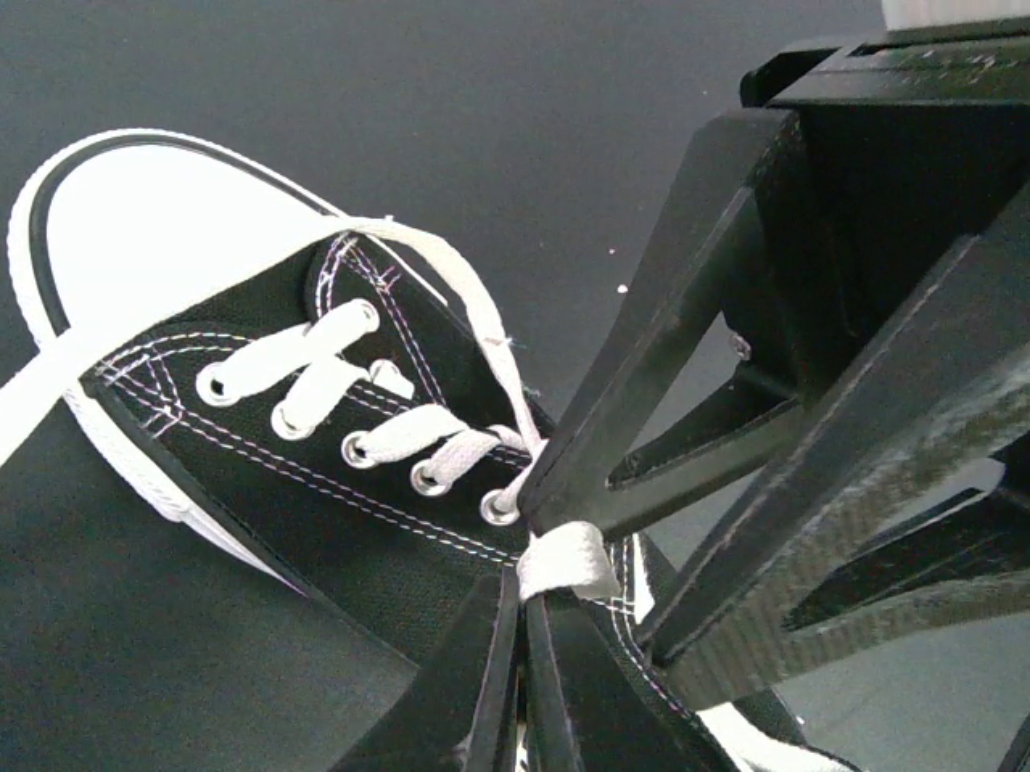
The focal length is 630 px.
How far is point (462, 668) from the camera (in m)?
0.06
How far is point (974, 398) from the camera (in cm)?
6.3
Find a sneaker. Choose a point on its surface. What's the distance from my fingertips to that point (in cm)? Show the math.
Where the fingertips would meet: at (519, 610), depth: about 9.6 cm
Sneaker: at (295, 398), depth: about 13.6 cm
Ahead = object depth - fingertip depth = 13.6 - 9.6 = 4.0 cm
Right of the fingertips: about -4.8 cm
Down from the fingertips: about -3.2 cm
Distance = sqrt(ahead^2 + right^2 + down^2) = sqrt(4.0^2 + (-4.8)^2 + (-3.2)^2) = 7.0 cm
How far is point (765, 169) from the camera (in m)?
0.10
